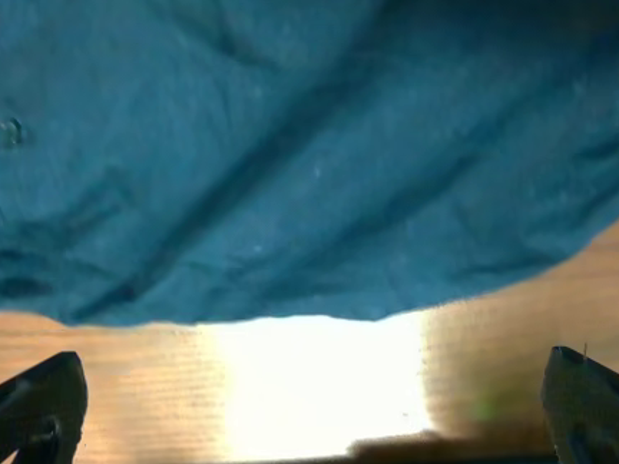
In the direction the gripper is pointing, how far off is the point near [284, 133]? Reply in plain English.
Approximately 0.174 metres.
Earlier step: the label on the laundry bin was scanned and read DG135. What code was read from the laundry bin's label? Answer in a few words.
The code was DG135
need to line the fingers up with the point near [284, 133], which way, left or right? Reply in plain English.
The point near [284, 133]? left.
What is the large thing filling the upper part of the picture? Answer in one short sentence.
It is a piece of blue cloth with some creases in it.
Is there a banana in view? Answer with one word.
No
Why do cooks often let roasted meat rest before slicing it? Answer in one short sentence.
Resting helps the meat hold on to its juices when it is cut.
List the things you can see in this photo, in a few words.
Blue cloth, wooden surface, two dark gripper fingers
